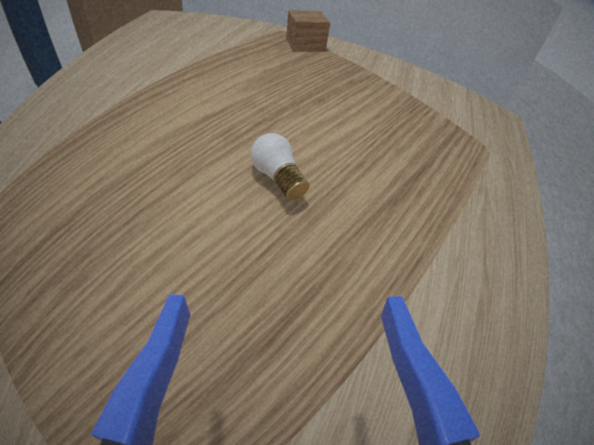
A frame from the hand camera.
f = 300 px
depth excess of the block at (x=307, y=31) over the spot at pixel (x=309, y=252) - 153 millimetres
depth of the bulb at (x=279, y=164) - 277 millimetres
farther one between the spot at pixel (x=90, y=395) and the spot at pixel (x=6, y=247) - the spot at pixel (x=6, y=247)
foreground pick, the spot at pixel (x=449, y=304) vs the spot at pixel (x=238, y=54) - the spot at pixel (x=449, y=304)
